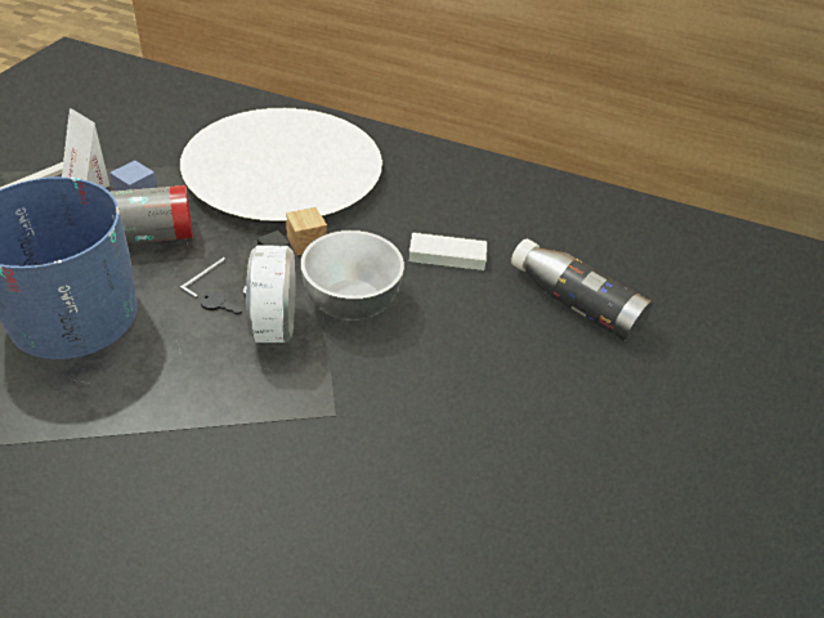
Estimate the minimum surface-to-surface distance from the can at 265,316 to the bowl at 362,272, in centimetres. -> about 0.6 cm
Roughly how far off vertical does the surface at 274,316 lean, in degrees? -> about 18 deg
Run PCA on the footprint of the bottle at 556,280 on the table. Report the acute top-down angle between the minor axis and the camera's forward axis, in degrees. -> about 42 deg
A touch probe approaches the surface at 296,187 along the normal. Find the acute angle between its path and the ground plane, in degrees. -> about 90 deg
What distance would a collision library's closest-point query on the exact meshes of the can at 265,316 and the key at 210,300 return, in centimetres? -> about 1.5 cm
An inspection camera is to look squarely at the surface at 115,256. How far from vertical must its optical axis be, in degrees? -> about 89 deg
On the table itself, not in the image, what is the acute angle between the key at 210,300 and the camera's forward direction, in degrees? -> about 60 deg
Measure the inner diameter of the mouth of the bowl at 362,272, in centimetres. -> about 8.9 cm
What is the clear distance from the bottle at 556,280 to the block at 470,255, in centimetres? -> about 2.6 cm
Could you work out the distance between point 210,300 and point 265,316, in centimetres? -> about 10.7 cm
